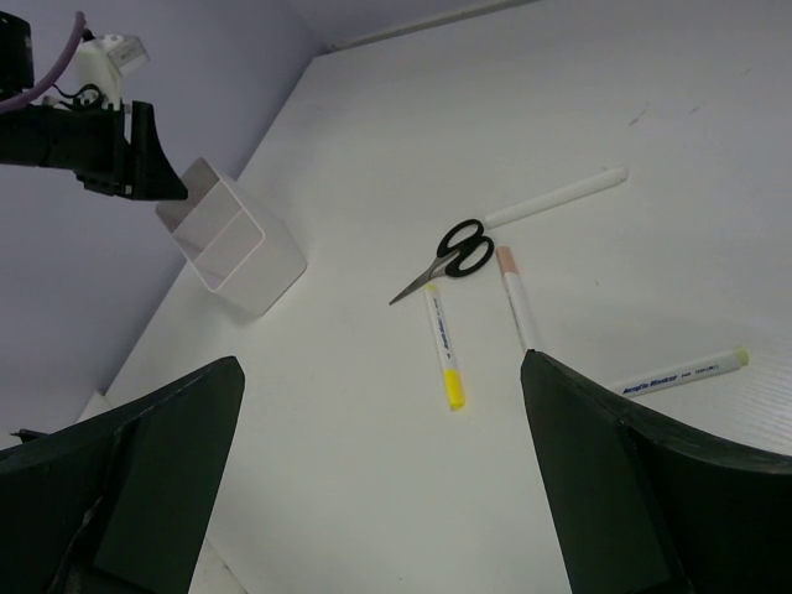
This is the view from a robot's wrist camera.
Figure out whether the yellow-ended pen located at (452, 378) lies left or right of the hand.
right
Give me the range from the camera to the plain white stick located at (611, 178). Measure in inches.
15.2 in
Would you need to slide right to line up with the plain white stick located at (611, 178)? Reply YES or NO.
YES
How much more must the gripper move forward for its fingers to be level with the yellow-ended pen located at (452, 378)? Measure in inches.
4.8 in
